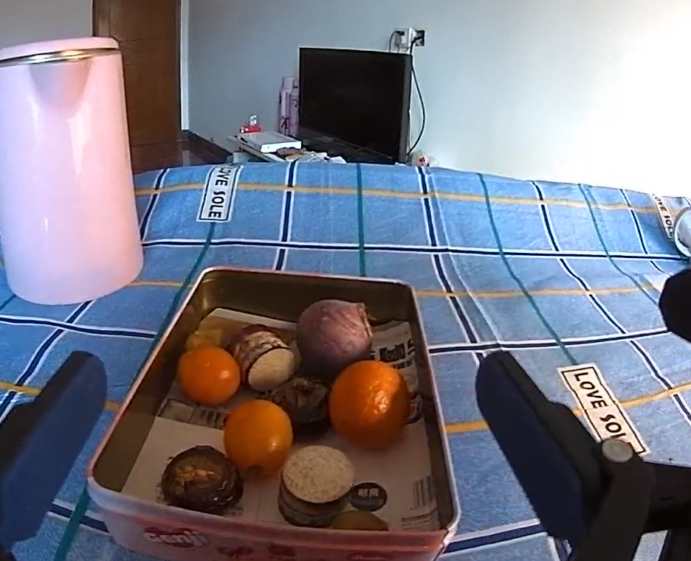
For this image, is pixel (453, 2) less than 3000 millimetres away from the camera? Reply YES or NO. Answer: YES
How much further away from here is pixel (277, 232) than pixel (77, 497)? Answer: approximately 281 millimetres
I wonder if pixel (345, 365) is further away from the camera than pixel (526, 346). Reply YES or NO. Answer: NO
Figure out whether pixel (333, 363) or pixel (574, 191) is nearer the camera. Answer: pixel (333, 363)
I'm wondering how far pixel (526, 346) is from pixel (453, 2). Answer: approximately 1633 millimetres
